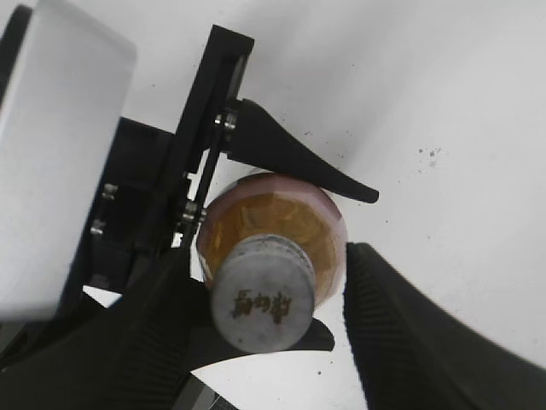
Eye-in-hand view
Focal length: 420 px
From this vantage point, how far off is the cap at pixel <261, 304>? Approximately 12.0 cm.
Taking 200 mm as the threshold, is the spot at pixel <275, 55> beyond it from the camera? yes
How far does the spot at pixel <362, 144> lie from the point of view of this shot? Somewhere near 33.1 cm.
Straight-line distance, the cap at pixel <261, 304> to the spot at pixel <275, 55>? Around 24.1 cm, point to point.
